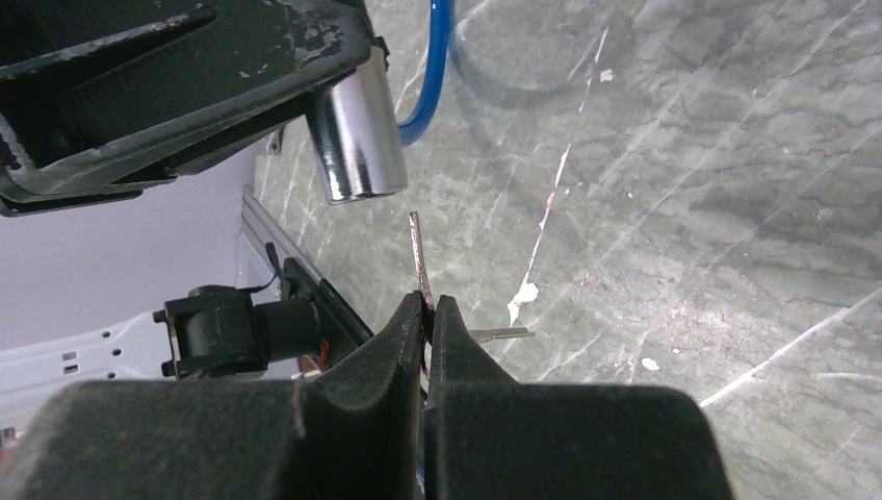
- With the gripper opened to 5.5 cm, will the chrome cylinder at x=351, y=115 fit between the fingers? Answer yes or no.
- Yes.
